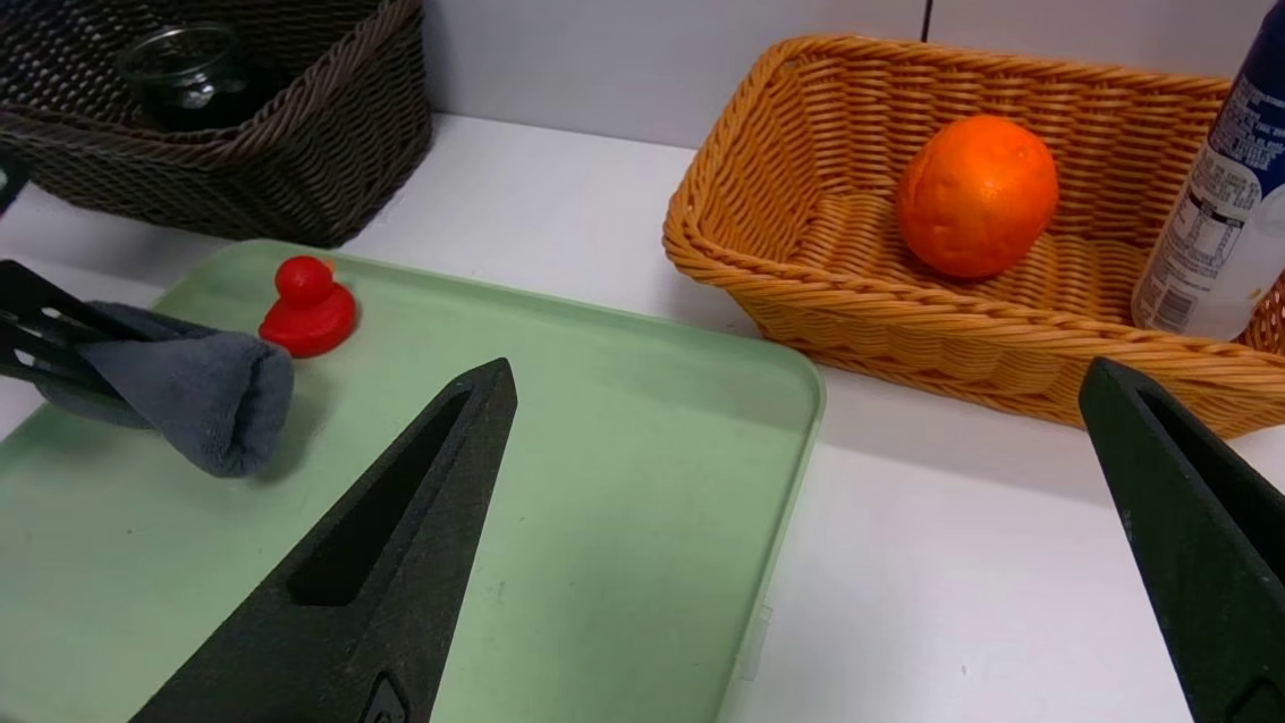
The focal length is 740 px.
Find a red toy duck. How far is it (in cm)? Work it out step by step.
Position in the image: (310, 319)
Endpoints: (297, 356), (327, 260)
Size in pixels = sqrt((327 - 297)^2 + (356 - 260)^2) = 101 px
Actual size ≈ 5.3 cm
Distance = focal length * actual size / size in pixels = 740 * 5.3 / 101 = 38.8 cm
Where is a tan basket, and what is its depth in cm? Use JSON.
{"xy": [778, 219], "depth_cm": 39.9}
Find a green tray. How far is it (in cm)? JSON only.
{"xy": [662, 435], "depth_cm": 34.9}
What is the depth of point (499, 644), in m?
0.294
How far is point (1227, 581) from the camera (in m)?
0.078
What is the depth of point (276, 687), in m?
0.063
